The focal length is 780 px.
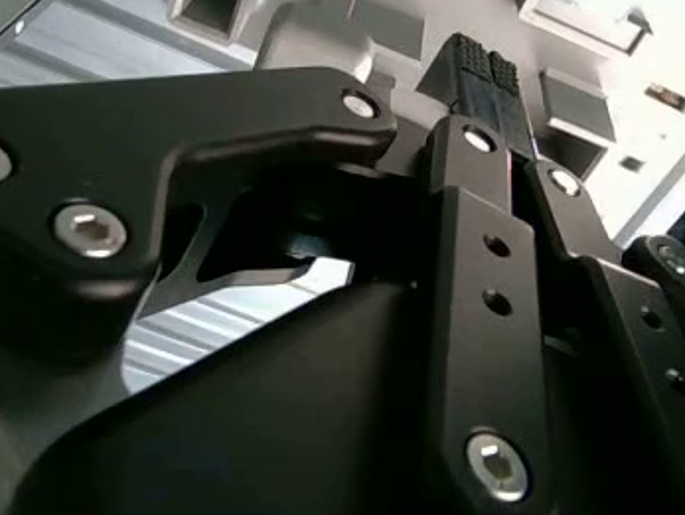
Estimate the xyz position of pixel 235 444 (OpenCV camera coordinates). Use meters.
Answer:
(-0.009, 0.016, 0.068)

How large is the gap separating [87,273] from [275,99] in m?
0.045

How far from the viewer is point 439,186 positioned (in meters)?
0.107

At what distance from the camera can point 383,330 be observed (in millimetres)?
87

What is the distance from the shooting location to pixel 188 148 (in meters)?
0.091

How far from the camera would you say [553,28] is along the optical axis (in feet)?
1.058

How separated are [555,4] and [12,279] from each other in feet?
0.969

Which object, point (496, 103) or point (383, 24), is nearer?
point (496, 103)

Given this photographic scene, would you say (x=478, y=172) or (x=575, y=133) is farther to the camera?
(x=575, y=133)

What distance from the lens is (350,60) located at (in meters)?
0.207

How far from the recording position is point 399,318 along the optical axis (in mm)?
90

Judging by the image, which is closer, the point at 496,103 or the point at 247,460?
the point at 247,460

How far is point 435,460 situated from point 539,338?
0.085 ft

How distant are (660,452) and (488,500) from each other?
24 millimetres

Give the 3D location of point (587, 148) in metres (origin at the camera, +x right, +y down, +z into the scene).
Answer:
(0.110, -0.049, 0.341)

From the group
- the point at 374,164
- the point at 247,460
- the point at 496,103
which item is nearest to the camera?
the point at 247,460

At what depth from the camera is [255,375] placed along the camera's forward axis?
75mm

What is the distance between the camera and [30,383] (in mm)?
74

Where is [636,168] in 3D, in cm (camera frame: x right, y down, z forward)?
(15.2, -4.5, 38.8)

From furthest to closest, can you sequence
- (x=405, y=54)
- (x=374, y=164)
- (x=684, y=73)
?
(x=684, y=73)
(x=405, y=54)
(x=374, y=164)

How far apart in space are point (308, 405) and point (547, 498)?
0.075ft

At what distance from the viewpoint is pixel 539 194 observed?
0.123m
